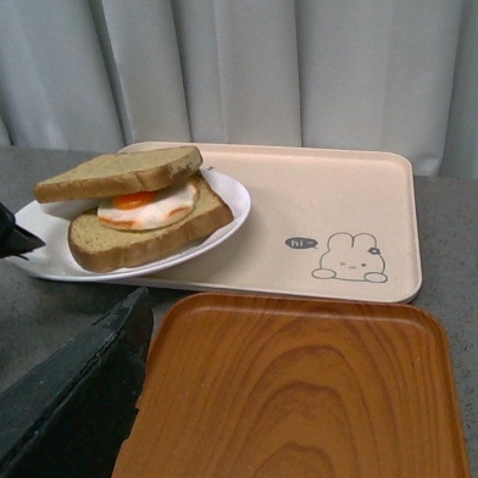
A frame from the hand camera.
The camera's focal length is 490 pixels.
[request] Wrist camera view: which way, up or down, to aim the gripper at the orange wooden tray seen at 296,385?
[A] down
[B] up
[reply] [A] down
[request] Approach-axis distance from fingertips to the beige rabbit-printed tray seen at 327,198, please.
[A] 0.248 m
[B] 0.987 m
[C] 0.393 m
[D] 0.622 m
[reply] [C] 0.393 m
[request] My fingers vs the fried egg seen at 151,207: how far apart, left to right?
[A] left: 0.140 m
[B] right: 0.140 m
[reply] [A] left: 0.140 m
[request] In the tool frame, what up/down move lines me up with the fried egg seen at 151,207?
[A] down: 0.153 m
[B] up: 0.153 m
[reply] [A] down: 0.153 m
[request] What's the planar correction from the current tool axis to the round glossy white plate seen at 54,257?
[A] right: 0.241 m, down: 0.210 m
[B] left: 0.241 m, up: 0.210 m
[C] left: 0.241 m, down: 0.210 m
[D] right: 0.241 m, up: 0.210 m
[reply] [C] left: 0.241 m, down: 0.210 m
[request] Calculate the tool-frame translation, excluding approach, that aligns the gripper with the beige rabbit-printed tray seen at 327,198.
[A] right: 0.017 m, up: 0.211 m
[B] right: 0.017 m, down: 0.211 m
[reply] [B] right: 0.017 m, down: 0.211 m
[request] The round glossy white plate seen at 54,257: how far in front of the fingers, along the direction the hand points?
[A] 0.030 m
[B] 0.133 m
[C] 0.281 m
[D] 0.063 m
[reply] [C] 0.281 m
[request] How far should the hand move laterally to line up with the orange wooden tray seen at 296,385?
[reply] Left: 0.013 m
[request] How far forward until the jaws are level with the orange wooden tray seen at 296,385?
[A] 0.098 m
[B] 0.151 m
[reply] [B] 0.151 m
